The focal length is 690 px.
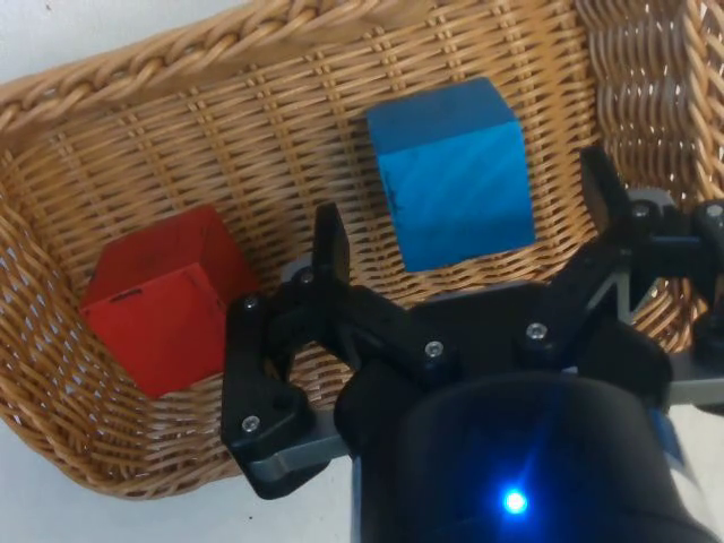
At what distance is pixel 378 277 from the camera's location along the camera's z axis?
321mm

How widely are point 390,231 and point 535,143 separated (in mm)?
71

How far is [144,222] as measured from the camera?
0.291 meters

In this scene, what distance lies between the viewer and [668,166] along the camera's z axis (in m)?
0.259

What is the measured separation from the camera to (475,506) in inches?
4.03

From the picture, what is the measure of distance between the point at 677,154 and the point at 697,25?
0.047 metres

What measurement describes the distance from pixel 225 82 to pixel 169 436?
167 millimetres

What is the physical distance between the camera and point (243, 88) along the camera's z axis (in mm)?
268

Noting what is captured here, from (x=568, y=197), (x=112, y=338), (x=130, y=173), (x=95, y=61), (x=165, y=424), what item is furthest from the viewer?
(x=165, y=424)

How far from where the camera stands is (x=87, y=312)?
0.822ft

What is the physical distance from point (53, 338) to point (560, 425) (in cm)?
24.8

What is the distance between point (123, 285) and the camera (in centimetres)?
25.1

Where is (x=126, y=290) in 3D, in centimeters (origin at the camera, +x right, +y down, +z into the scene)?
(-8.6, 0.2, 24.8)

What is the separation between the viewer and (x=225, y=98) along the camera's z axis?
269 mm

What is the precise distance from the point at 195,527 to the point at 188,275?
23.7 centimetres

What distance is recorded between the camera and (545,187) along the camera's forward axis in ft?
0.987

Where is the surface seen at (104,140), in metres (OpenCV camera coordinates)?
(-0.103, -0.056, 0.274)

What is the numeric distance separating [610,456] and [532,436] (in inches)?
0.47

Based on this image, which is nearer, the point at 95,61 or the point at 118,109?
the point at 95,61

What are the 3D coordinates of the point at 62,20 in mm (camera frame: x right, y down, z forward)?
(-112, -98, 259)

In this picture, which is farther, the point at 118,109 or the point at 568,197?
the point at 568,197

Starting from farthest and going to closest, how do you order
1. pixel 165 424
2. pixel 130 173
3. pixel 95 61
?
pixel 165 424 > pixel 130 173 > pixel 95 61

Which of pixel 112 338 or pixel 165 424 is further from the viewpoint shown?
pixel 165 424
